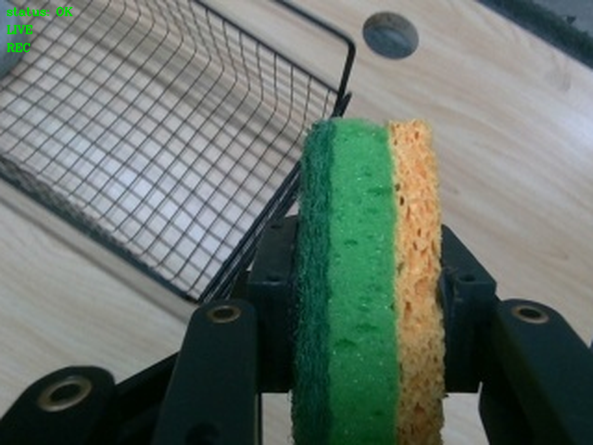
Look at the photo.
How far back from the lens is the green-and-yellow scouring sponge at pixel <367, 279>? ~7 cm
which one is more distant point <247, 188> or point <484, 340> Point <247, 188>
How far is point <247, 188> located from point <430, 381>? ~23 cm
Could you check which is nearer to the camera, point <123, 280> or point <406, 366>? Point <406, 366>
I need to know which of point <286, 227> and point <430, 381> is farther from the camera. Point <286, 227>
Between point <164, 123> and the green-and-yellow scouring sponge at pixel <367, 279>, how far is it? ~26 cm
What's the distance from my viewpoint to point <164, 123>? ~30 cm
